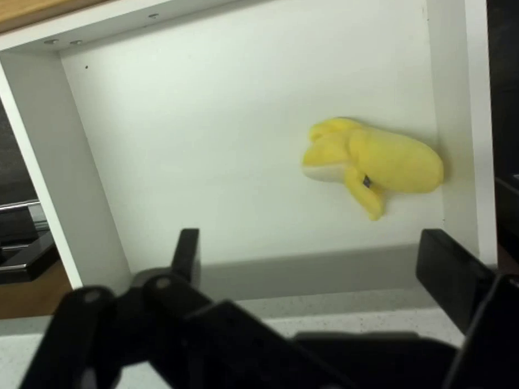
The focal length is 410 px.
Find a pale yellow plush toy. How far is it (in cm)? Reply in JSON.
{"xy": [371, 158], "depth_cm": 36.6}
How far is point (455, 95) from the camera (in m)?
0.321
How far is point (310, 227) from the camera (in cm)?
44.9
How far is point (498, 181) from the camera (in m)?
0.390
